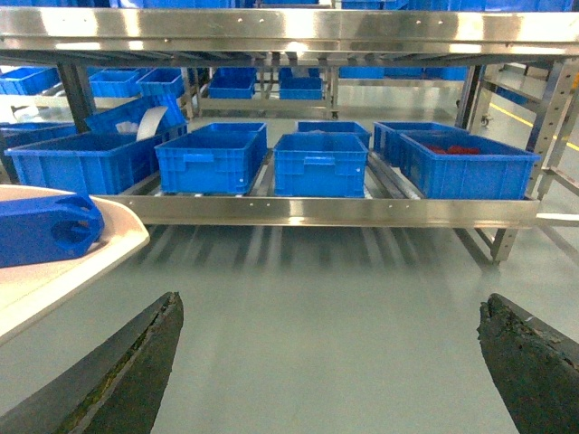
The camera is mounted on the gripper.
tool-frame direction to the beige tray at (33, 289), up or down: down
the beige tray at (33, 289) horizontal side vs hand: left
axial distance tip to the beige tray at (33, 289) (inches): 4.8
